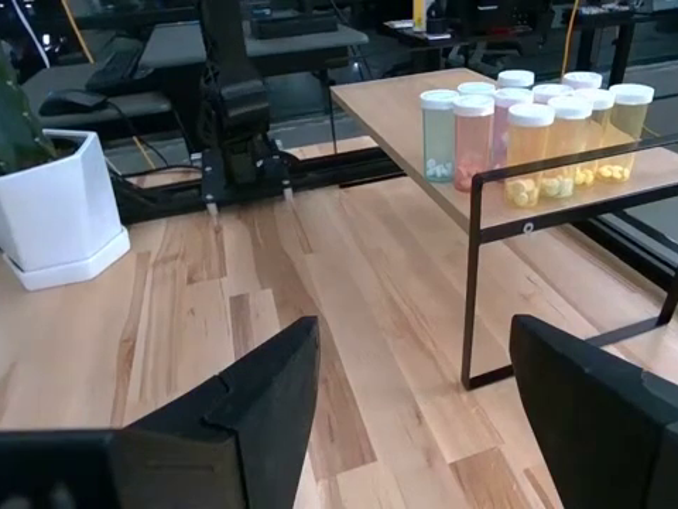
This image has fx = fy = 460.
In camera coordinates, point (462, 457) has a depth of 12.0 inches.
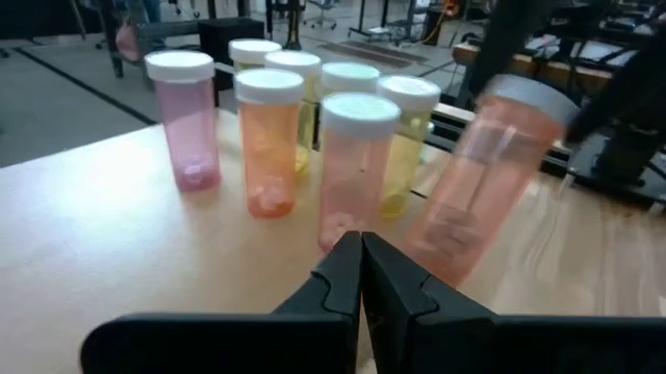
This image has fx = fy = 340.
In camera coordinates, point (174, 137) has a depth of 6.2 inches.
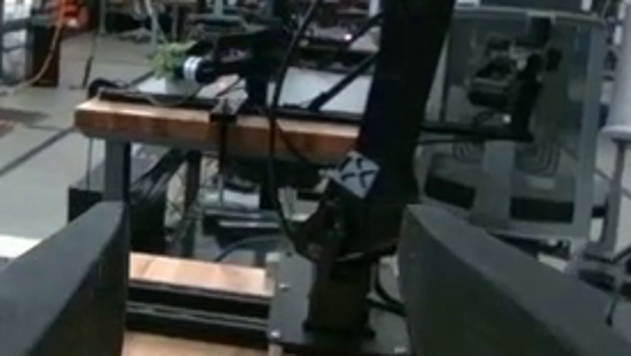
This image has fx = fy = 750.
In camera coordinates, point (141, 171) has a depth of 79.1 inches.
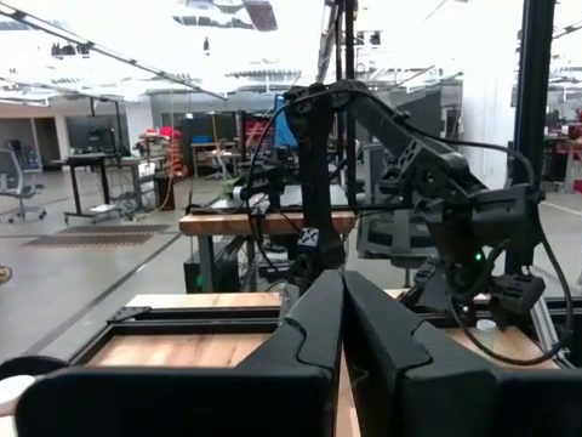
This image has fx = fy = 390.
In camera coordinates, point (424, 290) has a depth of 25.8 inches.
